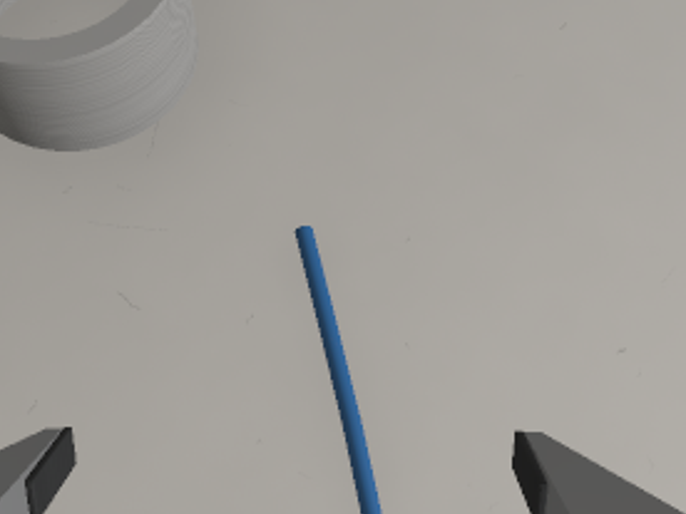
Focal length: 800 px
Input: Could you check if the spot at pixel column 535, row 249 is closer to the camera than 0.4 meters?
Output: Yes
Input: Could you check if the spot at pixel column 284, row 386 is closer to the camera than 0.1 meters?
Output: No
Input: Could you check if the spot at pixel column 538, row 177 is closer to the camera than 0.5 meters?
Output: Yes
